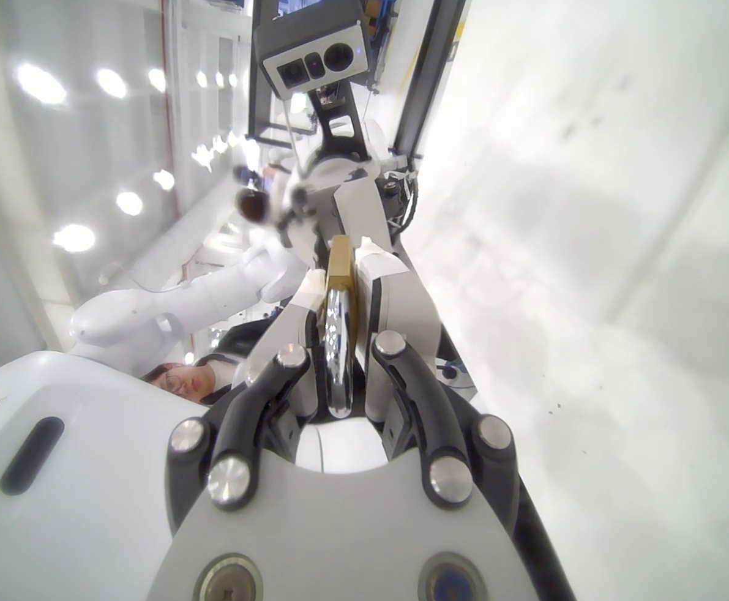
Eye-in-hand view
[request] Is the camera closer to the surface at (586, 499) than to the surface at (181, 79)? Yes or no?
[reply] yes
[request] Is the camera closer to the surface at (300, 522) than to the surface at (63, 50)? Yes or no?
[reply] yes
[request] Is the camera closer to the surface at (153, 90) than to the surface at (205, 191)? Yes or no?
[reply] yes
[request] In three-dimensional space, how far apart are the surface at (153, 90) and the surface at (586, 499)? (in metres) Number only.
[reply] 5.80
